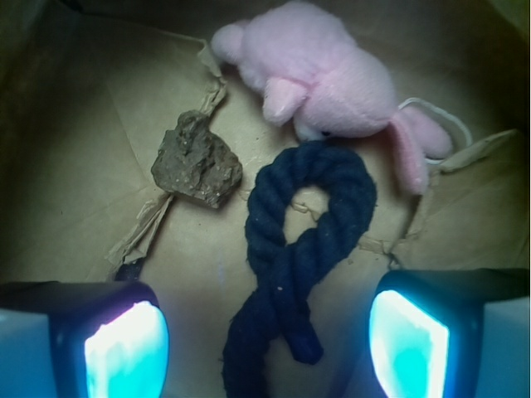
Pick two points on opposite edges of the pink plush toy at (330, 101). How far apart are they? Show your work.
Physical span ≈ 3.9 cm
Edges: (297, 134), (375, 58)
Span in the image = √((375 - 297)² + (134 - 58)²) = 109 px
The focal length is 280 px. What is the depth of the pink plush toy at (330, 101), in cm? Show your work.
Distance = focal length · physical span / span in the image = 280 · 3.9 / 109 = 10.0 cm
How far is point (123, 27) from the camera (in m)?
0.129
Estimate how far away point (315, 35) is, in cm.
9.1
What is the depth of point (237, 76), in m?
0.121
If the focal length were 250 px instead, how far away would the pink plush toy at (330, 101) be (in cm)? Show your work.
Distance = focal length · physical span / span in the image = 250 · 3.9 / 109 = 8.9 cm
